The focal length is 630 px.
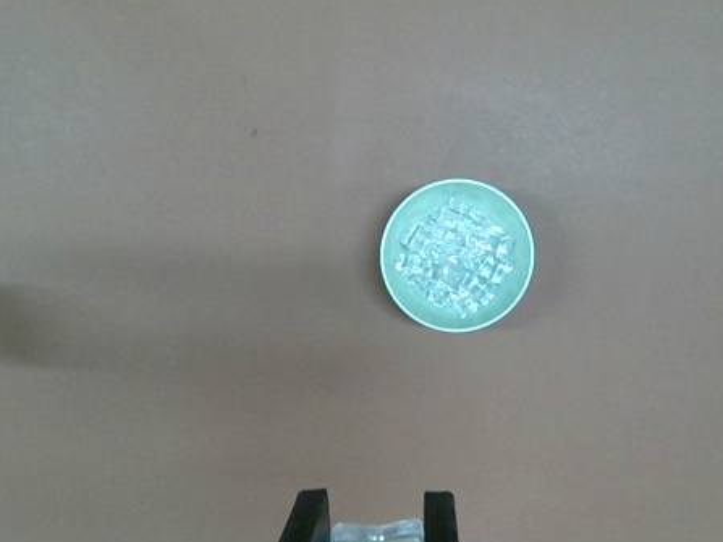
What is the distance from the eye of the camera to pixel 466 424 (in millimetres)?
621

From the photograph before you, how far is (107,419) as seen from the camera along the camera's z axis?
65.6 centimetres

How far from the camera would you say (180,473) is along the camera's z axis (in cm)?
65.7

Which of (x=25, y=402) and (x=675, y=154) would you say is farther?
(x=25, y=402)

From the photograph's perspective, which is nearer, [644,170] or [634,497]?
[644,170]

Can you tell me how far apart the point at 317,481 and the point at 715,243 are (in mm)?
462

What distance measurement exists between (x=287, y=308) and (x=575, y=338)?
0.934 feet

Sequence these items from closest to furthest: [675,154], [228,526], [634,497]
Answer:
1. [675,154]
2. [634,497]
3. [228,526]

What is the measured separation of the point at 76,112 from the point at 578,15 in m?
0.47

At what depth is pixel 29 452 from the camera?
0.67 meters

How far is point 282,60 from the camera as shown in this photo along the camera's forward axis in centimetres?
59.1

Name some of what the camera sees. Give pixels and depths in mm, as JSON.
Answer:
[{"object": "green bowl", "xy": [395, 287], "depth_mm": 572}]

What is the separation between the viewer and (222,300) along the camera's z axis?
627 mm

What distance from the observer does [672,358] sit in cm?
59.3

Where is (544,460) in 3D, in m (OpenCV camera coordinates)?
(0.186, 0.194, 0.619)

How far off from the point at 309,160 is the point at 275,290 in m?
0.13

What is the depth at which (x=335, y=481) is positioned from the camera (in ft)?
2.11

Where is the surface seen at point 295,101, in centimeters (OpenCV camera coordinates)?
(-6.1, -15.7, 59.5)
